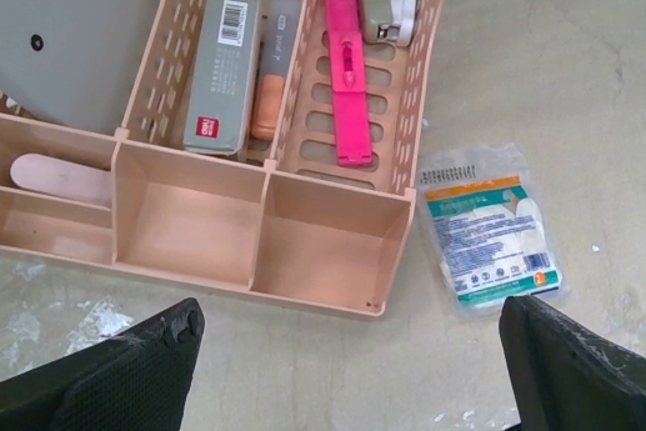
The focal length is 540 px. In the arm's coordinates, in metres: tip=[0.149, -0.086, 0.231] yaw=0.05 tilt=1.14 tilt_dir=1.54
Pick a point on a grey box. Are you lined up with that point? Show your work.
Grey box: at (225, 59)
Going straight down, the gripper lands at: (318, 352)
Error right in the picture ≈ -0.069 m
Error up in the picture ≈ 0.175 m
Picture right, in the arm's axes = (cos(yaw), sin(yaw)) = (cos(0.05), sin(0.05)) = (0.999, 0.050)
Picture up, in the arm's axes = (-sin(yaw), cos(yaw)) = (-0.050, 0.999)
Move = error right * picture right + error up * picture up = -0.069 * (0.999, 0.050) + 0.175 * (-0.050, 0.999) = (-0.078, 0.171) m
Goal = tip + move = (0.149, -0.086) + (-0.078, 0.171) = (0.071, 0.085) m
Length of the move = sqrt((-0.078)^2 + 0.171^2) = 0.188 m
Lined up (within 0.02 m)? 0.188 >= 0.02, so no
